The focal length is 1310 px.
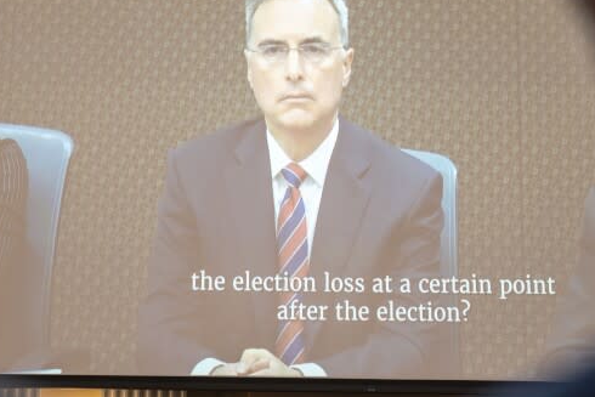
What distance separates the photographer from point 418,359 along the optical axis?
6.82 meters

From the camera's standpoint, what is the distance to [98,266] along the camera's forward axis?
6942 millimetres

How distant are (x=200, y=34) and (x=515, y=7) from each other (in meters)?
1.76

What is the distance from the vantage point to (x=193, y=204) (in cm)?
703

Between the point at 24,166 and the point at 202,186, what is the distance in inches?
37.7

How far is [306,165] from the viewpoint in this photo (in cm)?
706

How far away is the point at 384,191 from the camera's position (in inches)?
278

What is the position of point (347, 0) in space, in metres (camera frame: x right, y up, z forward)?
(0.28, 1.09, 7.23)

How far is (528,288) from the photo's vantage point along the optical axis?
7009 mm

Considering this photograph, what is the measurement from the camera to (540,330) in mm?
6951

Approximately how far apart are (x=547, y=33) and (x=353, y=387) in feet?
7.45

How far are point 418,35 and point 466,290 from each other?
144 cm

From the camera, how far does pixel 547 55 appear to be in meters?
7.33

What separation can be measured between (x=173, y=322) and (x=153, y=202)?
673 millimetres

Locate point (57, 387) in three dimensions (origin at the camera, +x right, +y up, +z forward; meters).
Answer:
(-1.28, -1.01, 6.91)

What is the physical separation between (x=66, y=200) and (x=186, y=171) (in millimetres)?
665

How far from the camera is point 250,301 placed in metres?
6.81

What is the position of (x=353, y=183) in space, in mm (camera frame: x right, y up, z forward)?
(304, 78, 7048)
